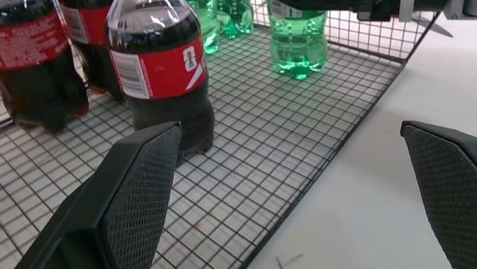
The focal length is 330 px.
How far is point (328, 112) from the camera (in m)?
0.298
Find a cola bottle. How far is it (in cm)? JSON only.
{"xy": [157, 53], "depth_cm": 19.7}
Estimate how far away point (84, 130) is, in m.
0.285
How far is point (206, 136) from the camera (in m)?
0.251
